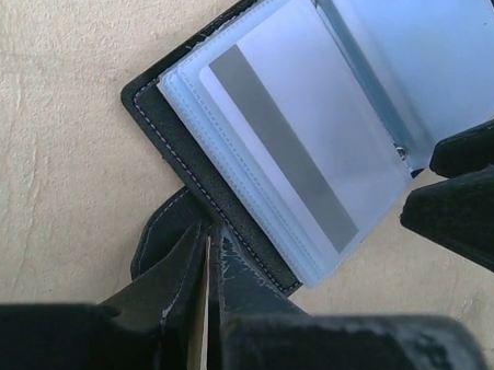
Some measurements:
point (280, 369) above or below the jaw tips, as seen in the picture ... below
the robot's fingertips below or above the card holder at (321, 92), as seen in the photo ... below
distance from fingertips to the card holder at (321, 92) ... 6.4 cm
